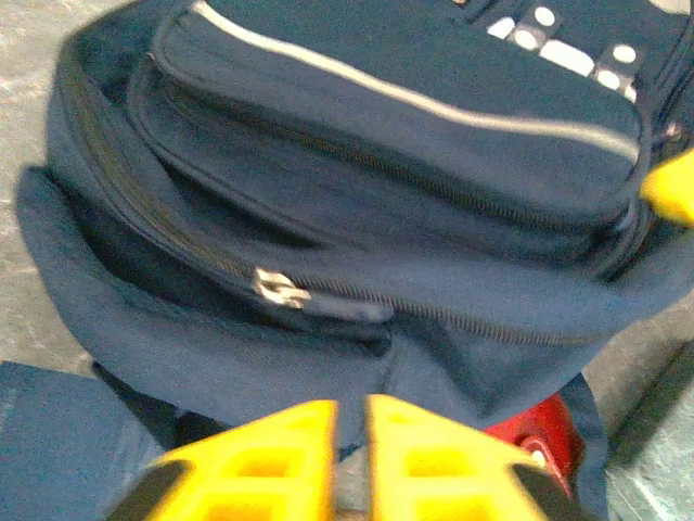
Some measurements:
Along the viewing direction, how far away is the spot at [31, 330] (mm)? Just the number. 193
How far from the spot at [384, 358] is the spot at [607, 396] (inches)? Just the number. 8.6
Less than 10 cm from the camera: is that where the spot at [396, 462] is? Yes.
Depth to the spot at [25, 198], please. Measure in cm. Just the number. 15.0
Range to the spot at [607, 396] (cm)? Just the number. 28.5
